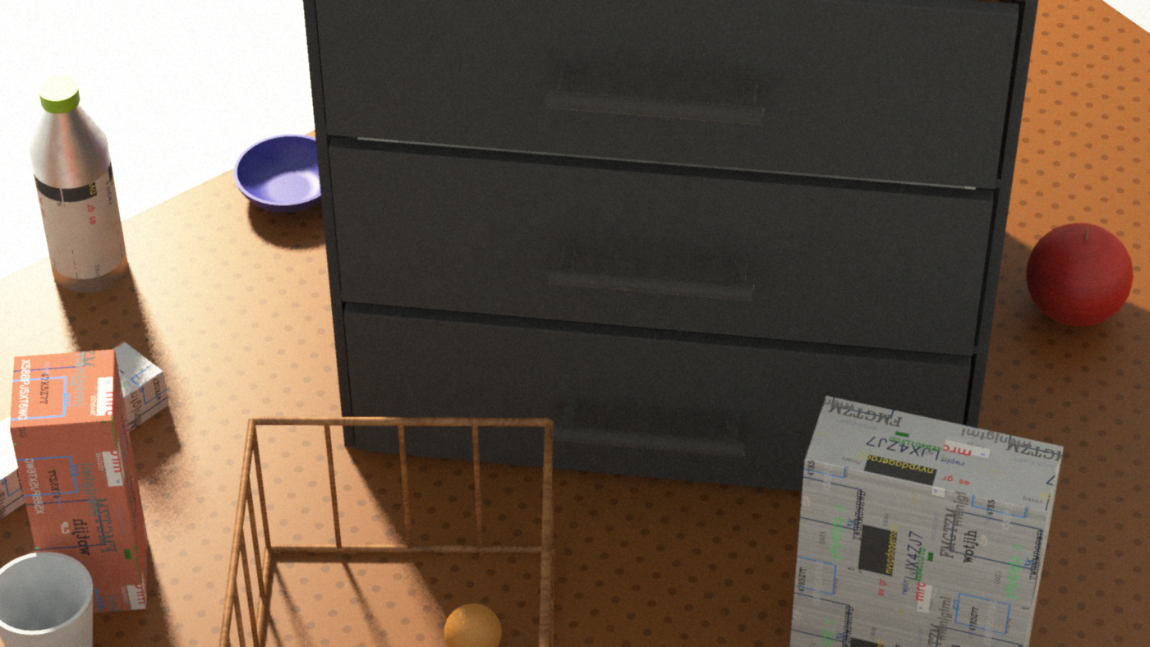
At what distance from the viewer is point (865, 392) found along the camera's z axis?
194.9 centimetres

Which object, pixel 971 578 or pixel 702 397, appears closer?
pixel 971 578

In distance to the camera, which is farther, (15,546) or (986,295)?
(15,546)

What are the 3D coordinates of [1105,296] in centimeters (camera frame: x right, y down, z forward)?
(40.4, -2.0, 211.5)

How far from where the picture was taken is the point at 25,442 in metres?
1.834

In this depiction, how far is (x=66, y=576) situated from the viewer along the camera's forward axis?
1.903 m

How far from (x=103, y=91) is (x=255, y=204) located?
1.532m

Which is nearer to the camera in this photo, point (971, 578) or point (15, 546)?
point (971, 578)

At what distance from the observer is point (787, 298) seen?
6.212 ft

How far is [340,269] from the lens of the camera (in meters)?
1.929

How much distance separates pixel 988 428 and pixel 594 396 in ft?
1.031

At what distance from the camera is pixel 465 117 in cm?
181.5

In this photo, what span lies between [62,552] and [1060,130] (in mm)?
922

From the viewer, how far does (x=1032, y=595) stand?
1811 millimetres

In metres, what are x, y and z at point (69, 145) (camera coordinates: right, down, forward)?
(-0.382, -0.134, 2.097)

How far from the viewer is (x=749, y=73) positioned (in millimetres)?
1759

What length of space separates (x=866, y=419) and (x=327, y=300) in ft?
1.792

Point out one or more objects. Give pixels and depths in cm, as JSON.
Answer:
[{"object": "bowl", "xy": [280, 173], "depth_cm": 228.7}]
